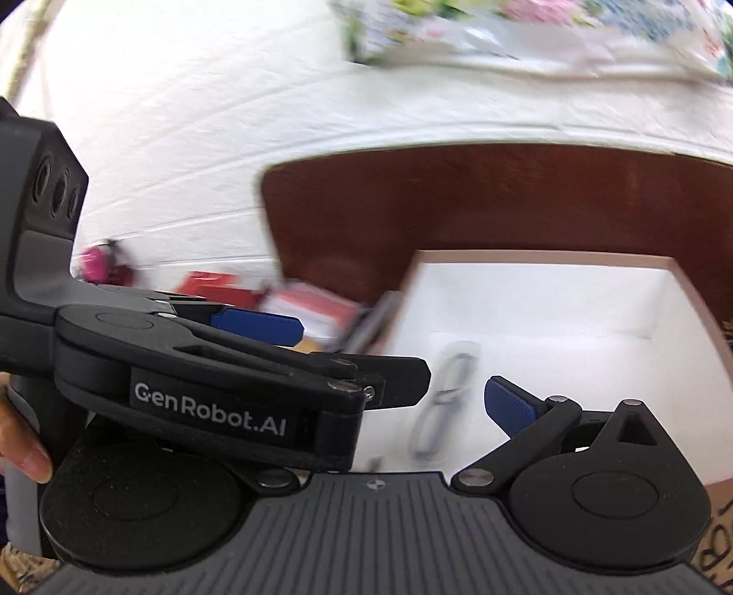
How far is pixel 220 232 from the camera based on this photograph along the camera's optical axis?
48.6cm

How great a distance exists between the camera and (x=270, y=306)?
40.4cm

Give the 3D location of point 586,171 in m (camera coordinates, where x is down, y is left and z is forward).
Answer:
(-0.127, -0.208, 0.275)

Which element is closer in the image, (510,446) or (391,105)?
(510,446)

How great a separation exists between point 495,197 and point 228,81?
1.205 ft

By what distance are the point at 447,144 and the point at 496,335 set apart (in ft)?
0.748

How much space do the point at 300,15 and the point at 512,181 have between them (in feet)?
1.015

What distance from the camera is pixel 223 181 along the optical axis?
0.437m

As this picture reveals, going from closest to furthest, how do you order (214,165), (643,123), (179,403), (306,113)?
(179,403) → (643,123) → (306,113) → (214,165)

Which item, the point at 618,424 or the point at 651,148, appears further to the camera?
the point at 651,148

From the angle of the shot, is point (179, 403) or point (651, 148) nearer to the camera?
point (179, 403)

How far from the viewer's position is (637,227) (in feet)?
0.911

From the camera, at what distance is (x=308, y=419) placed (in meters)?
0.064

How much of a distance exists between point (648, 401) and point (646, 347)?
8.2 centimetres

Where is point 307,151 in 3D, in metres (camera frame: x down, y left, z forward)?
(-0.179, 0.083, 0.380)

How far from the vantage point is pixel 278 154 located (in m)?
0.392

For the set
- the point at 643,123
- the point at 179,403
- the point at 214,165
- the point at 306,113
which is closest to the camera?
the point at 179,403

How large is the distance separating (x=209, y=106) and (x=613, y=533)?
53.5 cm

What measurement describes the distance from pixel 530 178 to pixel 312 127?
251mm

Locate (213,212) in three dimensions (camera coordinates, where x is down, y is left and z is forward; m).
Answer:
(-0.135, 0.249, 0.470)

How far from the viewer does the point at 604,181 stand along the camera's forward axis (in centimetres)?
27.2

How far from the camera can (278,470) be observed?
0.210 ft

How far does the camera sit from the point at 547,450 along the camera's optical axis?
6.5cm
